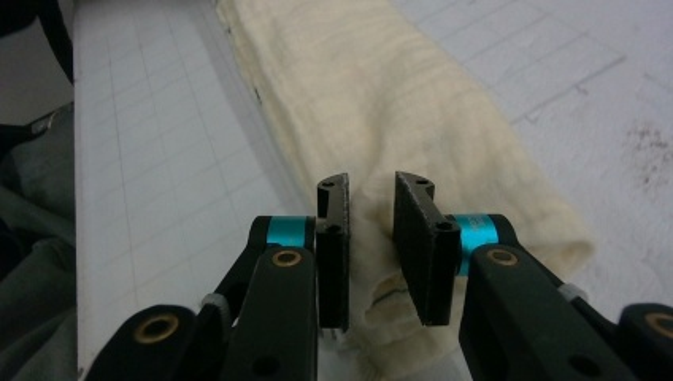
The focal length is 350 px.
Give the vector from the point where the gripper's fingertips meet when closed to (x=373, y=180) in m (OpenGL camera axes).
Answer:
(0.004, 0.010, -0.003)

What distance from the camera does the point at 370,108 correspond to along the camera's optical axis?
143 mm

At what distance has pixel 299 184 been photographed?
0.135 metres

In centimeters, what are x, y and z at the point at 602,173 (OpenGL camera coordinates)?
(9.0, 0.5, -11.5)

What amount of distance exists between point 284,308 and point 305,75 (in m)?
0.131

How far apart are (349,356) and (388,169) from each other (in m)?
0.059

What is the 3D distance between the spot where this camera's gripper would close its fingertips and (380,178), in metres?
0.012

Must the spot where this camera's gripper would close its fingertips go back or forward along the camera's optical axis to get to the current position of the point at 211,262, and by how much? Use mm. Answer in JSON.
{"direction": "forward", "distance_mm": 22}

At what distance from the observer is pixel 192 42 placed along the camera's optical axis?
22.3cm

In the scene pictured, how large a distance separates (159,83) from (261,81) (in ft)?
0.260

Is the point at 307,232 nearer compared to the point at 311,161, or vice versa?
the point at 307,232

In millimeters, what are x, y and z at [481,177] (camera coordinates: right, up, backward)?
(45, 4, -107)

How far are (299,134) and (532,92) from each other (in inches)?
3.76

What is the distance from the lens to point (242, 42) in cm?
19.2

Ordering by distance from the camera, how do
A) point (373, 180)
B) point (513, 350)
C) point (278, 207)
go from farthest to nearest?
point (278, 207) → point (373, 180) → point (513, 350)

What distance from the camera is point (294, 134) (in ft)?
0.458

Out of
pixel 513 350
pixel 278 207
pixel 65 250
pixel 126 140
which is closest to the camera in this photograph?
pixel 513 350

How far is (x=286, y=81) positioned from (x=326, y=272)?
114 mm

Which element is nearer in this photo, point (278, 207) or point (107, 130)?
point (278, 207)

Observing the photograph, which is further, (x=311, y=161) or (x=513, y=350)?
(x=311, y=161)

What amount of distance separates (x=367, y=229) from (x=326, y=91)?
78 mm

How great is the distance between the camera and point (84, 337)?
0.429ft

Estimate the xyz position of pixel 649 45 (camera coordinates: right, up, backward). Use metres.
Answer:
(0.124, 0.057, -0.136)

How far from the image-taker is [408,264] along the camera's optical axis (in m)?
0.086

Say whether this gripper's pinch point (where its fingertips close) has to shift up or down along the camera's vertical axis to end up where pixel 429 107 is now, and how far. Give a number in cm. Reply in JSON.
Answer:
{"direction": "up", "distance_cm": 3.8}

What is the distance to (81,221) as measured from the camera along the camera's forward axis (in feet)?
0.538

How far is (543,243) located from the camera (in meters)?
0.093
